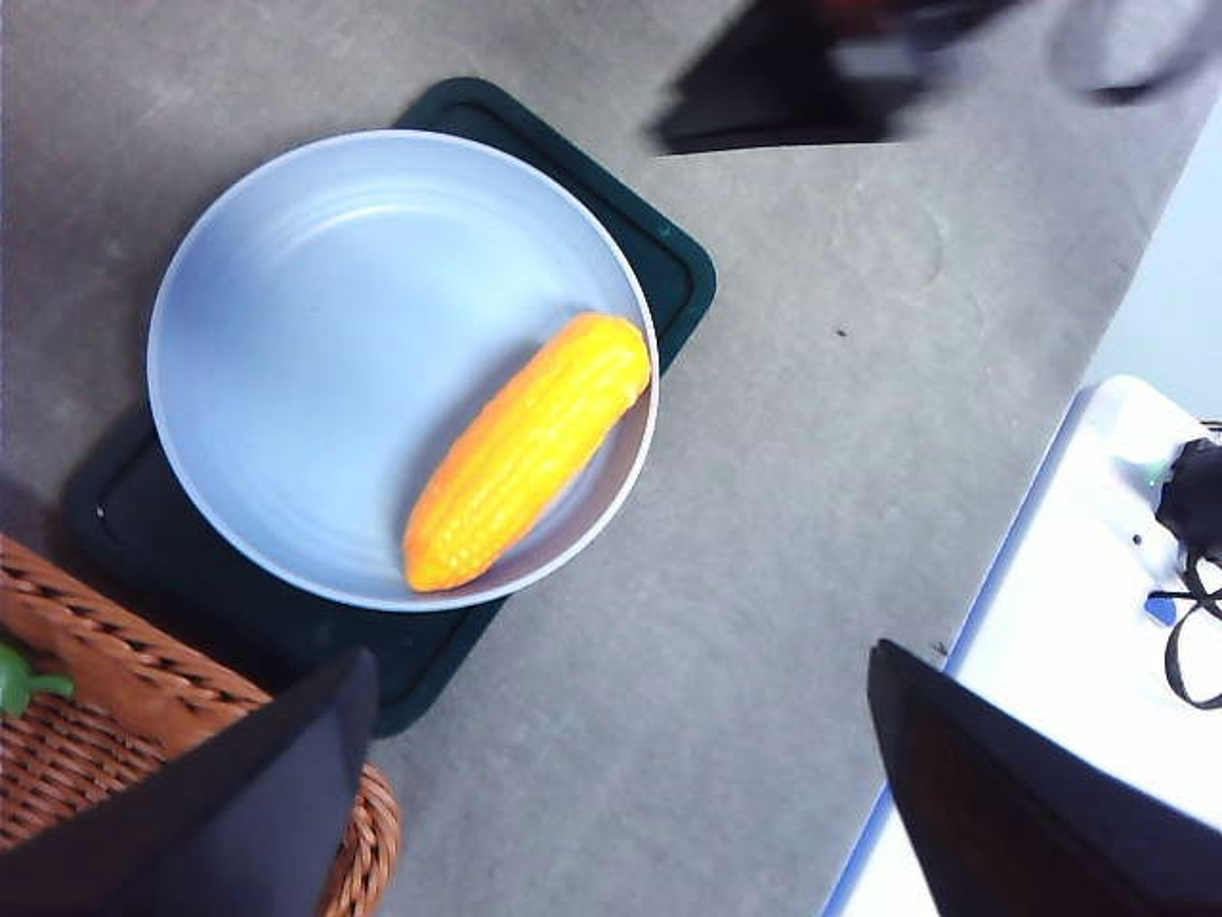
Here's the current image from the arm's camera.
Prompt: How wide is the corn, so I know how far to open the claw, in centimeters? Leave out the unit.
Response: 4.6

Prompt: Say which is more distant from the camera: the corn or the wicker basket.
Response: corn

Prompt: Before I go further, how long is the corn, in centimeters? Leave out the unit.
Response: 14.2

